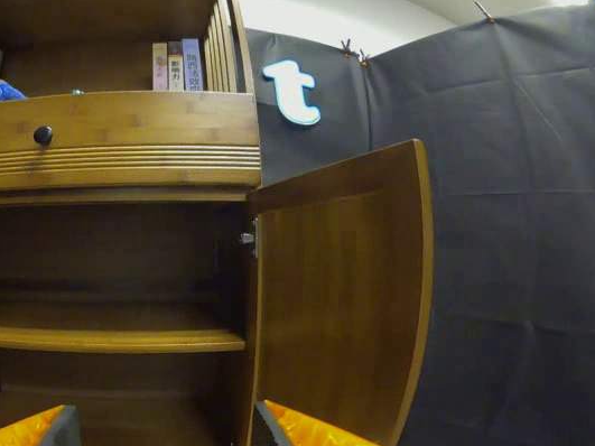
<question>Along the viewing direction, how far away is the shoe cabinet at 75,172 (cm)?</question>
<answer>It's 37.1 centimetres away.</answer>
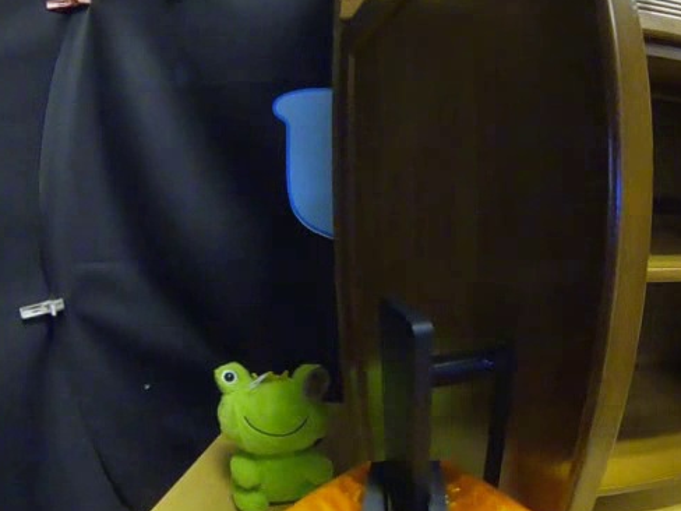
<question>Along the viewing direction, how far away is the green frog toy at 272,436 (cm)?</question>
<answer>It's 49.4 centimetres away.</answer>
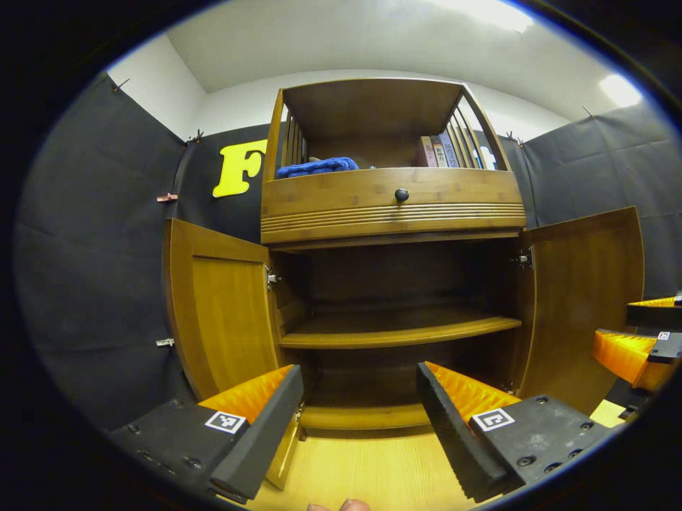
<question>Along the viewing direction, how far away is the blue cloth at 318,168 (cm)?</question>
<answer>It's 50.4 centimetres away.</answer>
